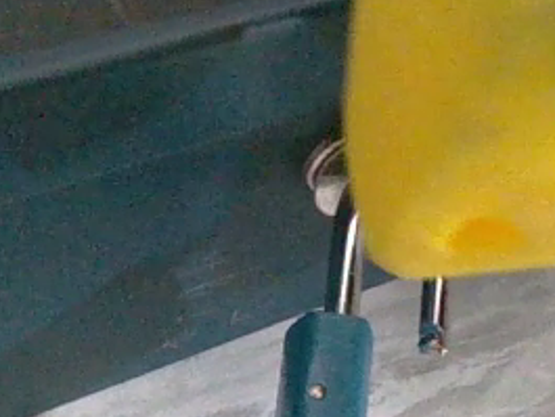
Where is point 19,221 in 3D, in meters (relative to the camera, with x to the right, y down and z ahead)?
(-0.029, 0.002, 0.093)

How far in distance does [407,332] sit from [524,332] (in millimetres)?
22

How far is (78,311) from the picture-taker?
4.29 inches

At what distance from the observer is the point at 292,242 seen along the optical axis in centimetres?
12.1

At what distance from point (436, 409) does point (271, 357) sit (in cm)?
3.0

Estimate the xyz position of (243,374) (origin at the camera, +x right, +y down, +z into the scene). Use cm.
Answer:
(-0.6, 2.8, 13.7)

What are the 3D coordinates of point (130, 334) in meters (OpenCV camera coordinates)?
(-0.022, 0.019, 0.120)

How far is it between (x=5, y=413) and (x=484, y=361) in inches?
3.21

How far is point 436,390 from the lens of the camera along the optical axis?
14.0 centimetres

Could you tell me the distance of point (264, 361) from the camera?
5.47 inches

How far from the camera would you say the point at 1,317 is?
0.339 feet

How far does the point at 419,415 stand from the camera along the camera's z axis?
0.448 feet

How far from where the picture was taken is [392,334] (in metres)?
0.14

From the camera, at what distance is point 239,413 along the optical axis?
0.436 ft

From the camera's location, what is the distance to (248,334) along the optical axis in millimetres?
141

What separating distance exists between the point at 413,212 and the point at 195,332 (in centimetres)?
8.7
